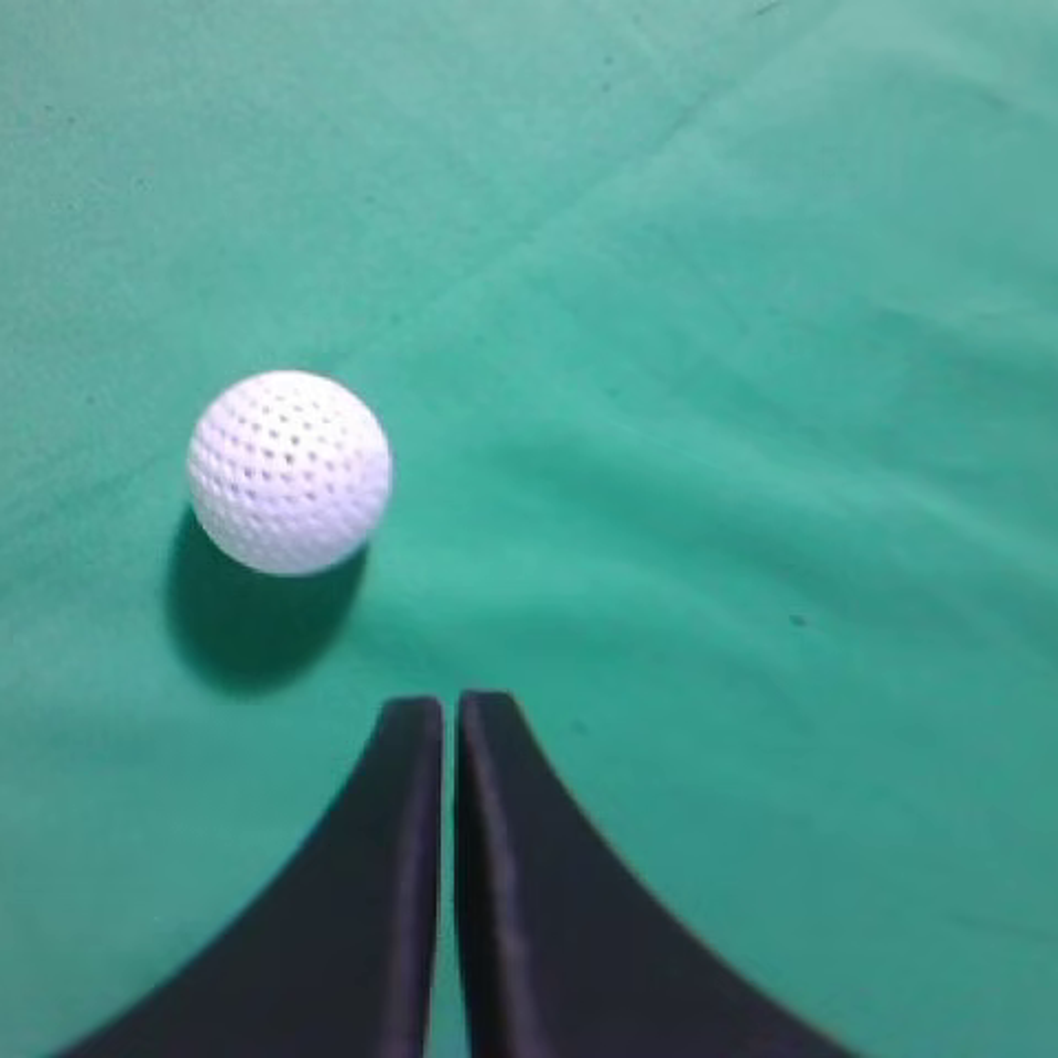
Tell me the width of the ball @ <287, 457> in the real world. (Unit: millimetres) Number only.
39

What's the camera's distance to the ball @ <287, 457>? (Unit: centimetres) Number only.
20.0

